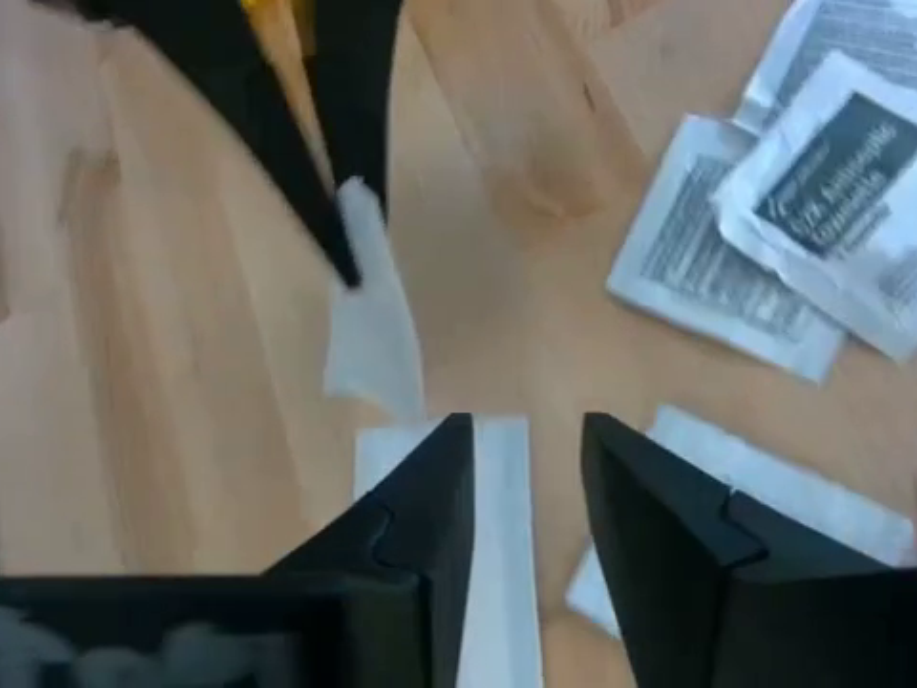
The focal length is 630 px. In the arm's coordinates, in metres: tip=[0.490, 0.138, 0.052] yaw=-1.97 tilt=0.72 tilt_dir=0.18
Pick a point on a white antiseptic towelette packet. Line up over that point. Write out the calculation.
White antiseptic towelette packet: at (877, 199)
Spot straight below the gripper: (617, 462)
Gap right in the image ≈ 0.063 m
Gap up in the image ≈ 0.057 m
Image right, in the arm's axes = (cos(yaw), sin(yaw)) = (cos(-1.97), sin(-1.97)) = (-0.389, -0.921)
Image up, in the arm's axes = (-sin(yaw), cos(yaw)) = (0.921, -0.389)
Move = gap right × image right + gap up × image up = 0.063 × (-0.389, -0.921) + 0.057 × (0.921, -0.389) = (0.028, -0.080) m
Target = tip + move = (0.490, 0.138) + (0.028, -0.080) = (0.518, 0.058) m
Distance to move = √(0.028² + (-0.080)²) = 0.085 m
Lined up before moving (within 0.02 m)? 0.085 ≥ 0.02, so no
